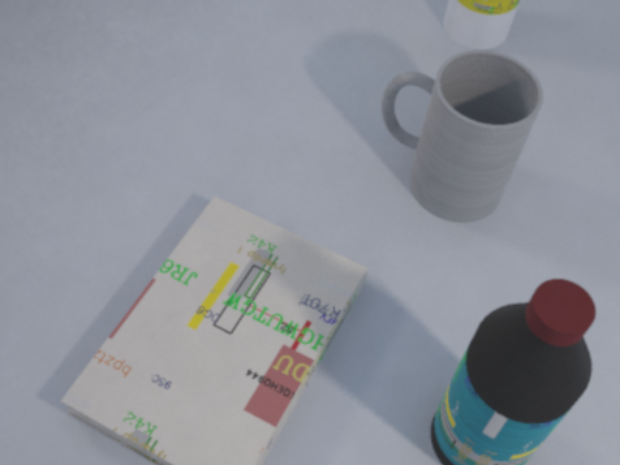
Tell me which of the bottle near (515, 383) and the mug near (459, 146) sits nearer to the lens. the bottle
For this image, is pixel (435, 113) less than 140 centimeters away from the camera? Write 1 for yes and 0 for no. 1
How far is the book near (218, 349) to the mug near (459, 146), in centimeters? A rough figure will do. 21 centimeters
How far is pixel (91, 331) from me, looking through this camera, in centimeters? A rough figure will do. 57 centimeters
